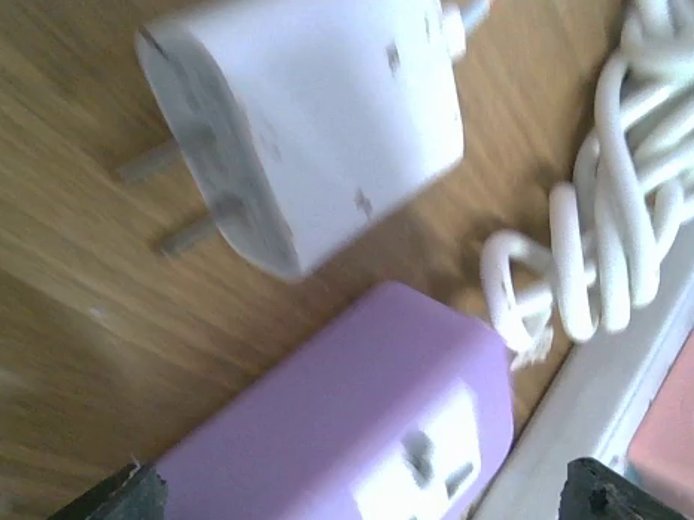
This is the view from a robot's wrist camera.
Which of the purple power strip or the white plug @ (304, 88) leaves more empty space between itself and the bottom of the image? the white plug
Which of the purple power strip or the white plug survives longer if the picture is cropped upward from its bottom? the white plug
